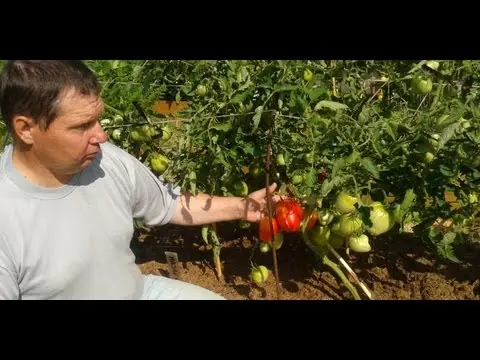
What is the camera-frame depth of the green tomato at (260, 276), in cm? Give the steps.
Opposite edges: (259, 265), (259, 284)
Physical size parallel to the image plane ≈ 8.2 cm
Size in the image = 284 − 265 = 19 px
Focal length ≈ 550 px
Depth = focal length × physical size ÷ size in the image = 550 × 8.2 ÷ 19 = 237.4 cm
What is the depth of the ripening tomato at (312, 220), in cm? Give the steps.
Opposite edges: (314, 212), (308, 230)
Physical size parallel to the image plane ≈ 6.7 cm
Size in the image = √((314 − 308)² + (230 − 212)²) = 19 px
Depth = focal length × physical size ÷ size in the image = 550 × 6.7 ÷ 19 = 193.9 cm
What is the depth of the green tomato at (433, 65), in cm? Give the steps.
Opposite edges: (425, 65), (439, 65)
Physical size parallel to the image plane ≈ 4.4 cm
Size in the image = 439 − 425 = 14 px
Depth = focal length × physical size ÷ size in the image = 550 × 4.4 ÷ 14 = 172.9 cm
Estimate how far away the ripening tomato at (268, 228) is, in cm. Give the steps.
Opposite edges: (267, 216), (267, 242)
Physical size parallel to the image plane ≈ 9.4 cm
Size in the image = 242 − 216 = 26 px
Depth = focal length × physical size ÷ size in the image = 550 × 9.4 ÷ 26 = 198.8 cm
